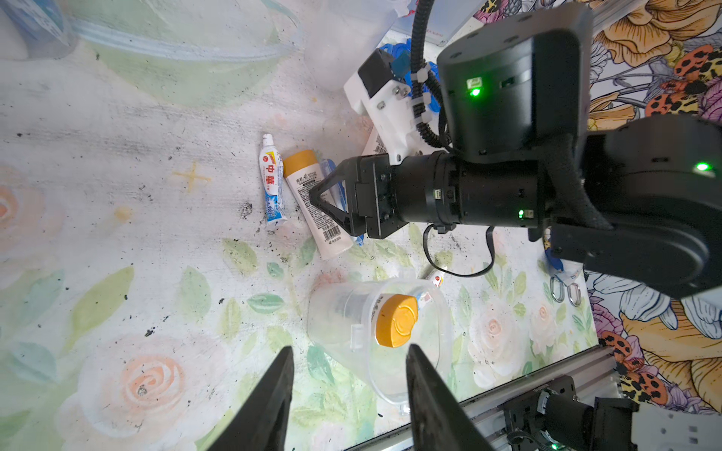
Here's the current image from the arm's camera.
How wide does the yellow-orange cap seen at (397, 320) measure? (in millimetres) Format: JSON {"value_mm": 28}
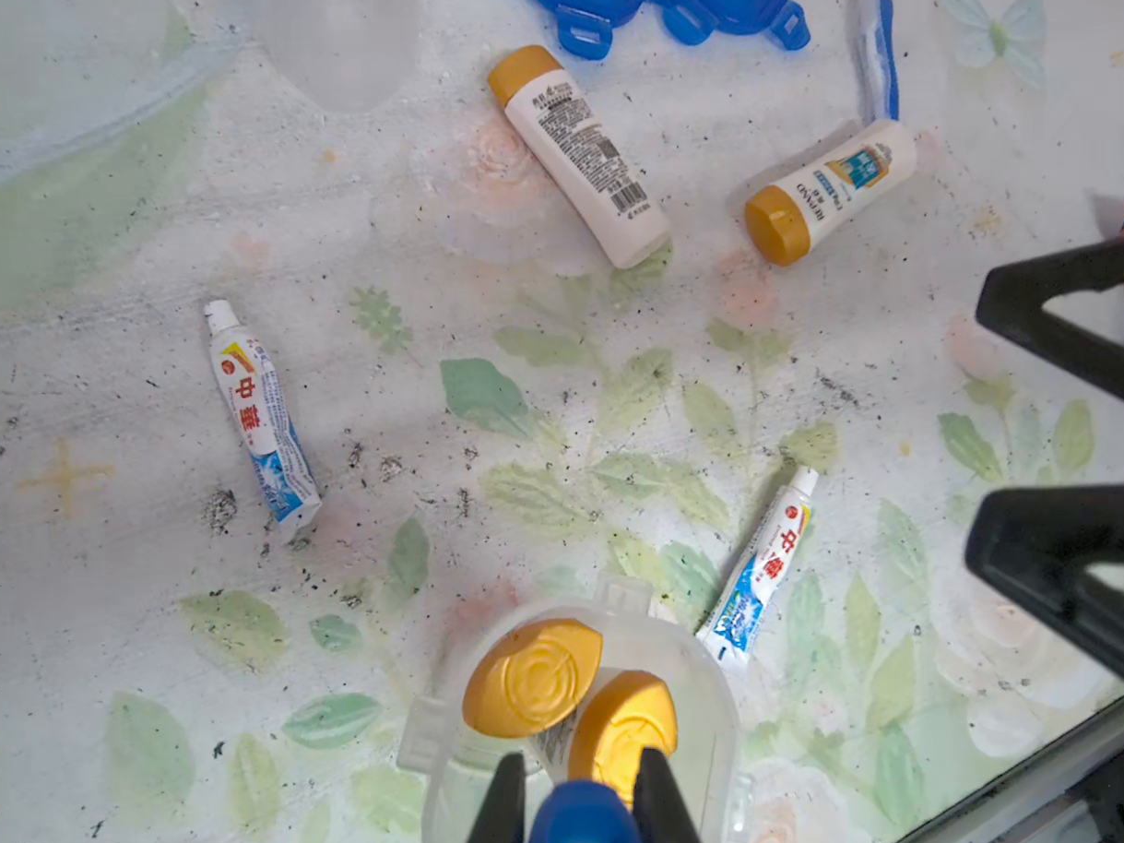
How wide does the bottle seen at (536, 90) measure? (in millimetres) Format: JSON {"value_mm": 34}
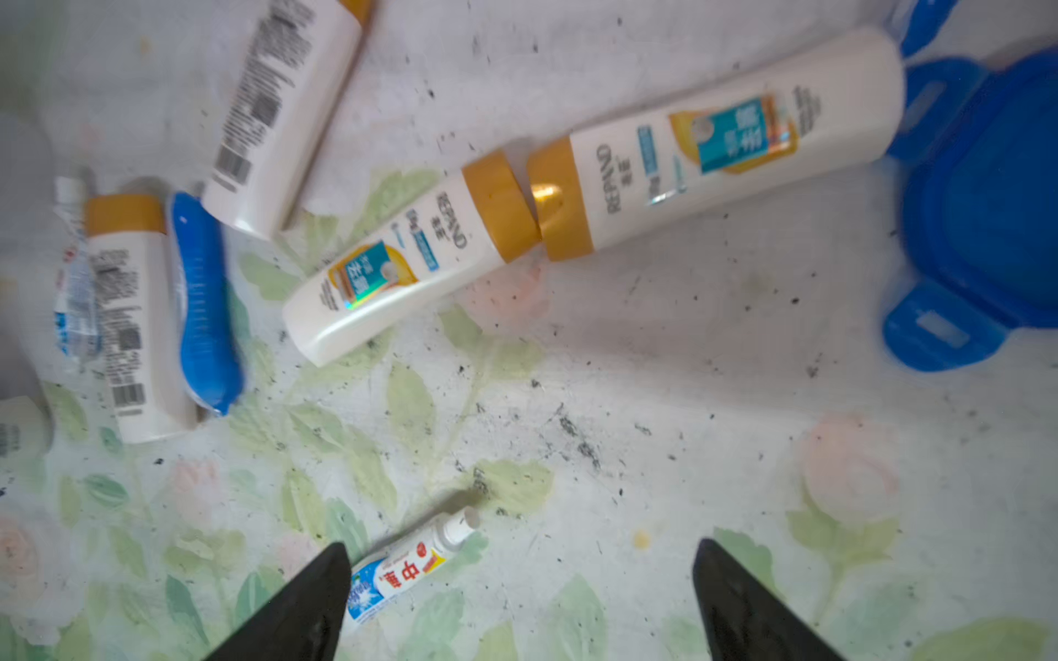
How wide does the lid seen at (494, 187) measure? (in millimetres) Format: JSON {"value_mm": 18}
